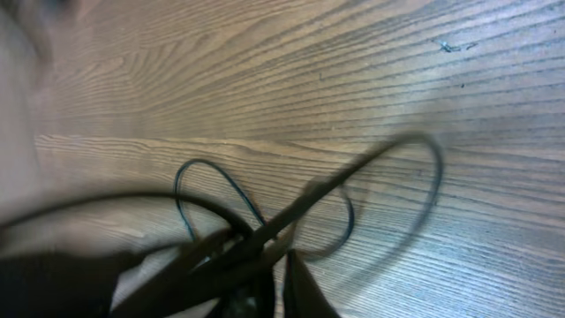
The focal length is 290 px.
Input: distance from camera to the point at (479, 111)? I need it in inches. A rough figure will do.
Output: 8 in.
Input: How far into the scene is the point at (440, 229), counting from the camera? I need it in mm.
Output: I'd estimate 220 mm.
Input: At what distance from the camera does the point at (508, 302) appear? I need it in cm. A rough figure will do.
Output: The camera is 20 cm from the point at (508, 302).
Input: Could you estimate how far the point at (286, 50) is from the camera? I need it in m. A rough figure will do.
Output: Its depth is about 0.27 m.
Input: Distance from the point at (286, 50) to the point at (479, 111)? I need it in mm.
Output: Straight line: 165 mm.
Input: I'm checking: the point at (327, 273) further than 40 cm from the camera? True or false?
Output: False.
